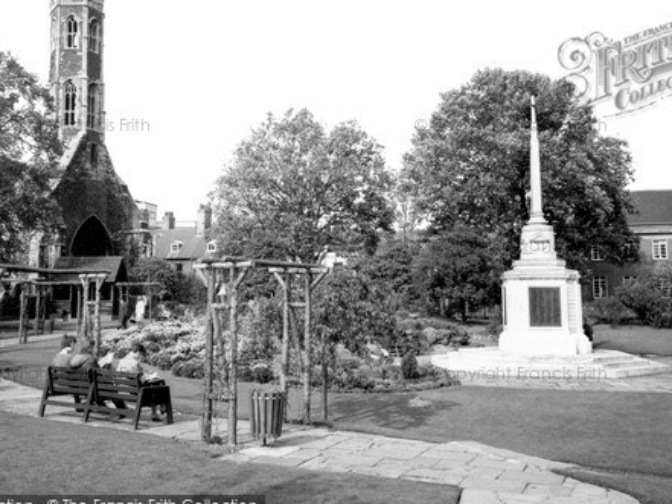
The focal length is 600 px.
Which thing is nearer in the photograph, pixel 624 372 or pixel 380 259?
pixel 624 372

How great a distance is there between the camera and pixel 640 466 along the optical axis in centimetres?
898

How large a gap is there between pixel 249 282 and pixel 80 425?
15982mm

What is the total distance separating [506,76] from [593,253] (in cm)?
2350

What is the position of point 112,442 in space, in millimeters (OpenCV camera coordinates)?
(-3488, 2966, 9227)

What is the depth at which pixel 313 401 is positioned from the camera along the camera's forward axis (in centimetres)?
1413

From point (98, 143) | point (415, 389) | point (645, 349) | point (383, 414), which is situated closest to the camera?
point (383, 414)

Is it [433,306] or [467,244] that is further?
[433,306]

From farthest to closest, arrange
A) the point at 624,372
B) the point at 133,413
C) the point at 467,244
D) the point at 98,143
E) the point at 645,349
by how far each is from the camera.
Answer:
the point at 98,143, the point at 467,244, the point at 645,349, the point at 624,372, the point at 133,413

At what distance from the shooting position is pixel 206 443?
9429 mm

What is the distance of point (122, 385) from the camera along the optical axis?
1077cm

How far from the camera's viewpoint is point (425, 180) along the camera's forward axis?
38173 millimetres

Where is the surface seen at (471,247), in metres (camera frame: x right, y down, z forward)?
(8.04, -0.27, 36.14)

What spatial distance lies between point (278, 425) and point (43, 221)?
113 ft

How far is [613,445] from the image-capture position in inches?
399

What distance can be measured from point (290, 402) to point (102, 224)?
145ft

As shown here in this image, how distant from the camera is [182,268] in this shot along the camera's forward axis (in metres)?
69.0

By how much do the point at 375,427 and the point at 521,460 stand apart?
3.03 meters

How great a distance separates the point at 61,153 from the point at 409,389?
34.6 metres

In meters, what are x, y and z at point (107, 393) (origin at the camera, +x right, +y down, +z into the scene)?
(-4.23, 2.63, 10.96)

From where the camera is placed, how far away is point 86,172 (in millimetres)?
52529

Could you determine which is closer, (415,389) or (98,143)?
(415,389)

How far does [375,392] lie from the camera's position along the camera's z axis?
15.6 m
